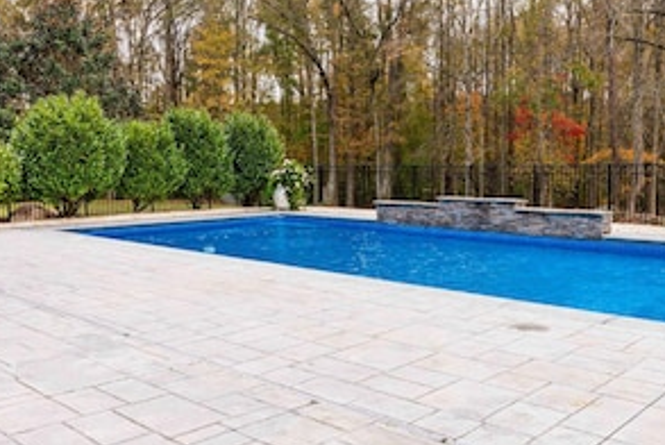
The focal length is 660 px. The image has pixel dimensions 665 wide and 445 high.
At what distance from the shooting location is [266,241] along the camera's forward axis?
11427 millimetres

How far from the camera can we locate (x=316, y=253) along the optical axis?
1036 centimetres

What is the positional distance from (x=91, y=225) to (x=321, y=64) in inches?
316

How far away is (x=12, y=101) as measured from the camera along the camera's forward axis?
16.3 m

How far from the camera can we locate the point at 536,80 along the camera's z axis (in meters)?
14.9

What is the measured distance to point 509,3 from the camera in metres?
15.6

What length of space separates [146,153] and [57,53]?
5.54 meters

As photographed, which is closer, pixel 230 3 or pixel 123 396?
pixel 123 396

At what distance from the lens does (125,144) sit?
13142 mm

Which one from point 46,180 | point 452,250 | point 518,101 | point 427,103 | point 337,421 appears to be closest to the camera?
point 337,421

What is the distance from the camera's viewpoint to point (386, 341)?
4.33 metres

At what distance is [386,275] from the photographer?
8.34 meters

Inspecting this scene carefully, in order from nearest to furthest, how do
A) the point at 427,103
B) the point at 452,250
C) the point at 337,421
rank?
the point at 337,421, the point at 452,250, the point at 427,103

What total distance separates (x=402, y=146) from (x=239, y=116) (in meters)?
5.58

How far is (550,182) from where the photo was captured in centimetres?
1520

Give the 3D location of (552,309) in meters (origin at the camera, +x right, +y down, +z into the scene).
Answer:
(1.75, 0.68, 5.16)

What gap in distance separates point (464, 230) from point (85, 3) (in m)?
13.0

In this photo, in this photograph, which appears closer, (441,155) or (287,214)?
(287,214)

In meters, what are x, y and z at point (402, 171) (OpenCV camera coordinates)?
(1.93, -1.41, 17.53)

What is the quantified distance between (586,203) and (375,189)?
5.66m

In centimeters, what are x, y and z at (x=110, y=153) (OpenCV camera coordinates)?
(-422, -136, 1276)

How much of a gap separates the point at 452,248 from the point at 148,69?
45.4 feet

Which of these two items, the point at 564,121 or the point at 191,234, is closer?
the point at 191,234
